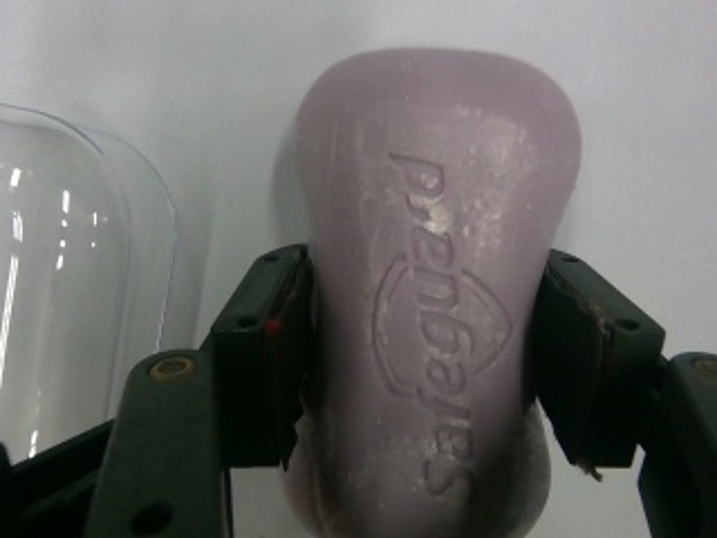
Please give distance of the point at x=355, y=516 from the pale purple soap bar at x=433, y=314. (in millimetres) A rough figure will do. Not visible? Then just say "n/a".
34 mm

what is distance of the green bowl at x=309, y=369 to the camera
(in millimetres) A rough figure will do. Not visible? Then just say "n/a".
n/a

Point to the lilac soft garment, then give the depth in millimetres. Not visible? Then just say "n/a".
n/a

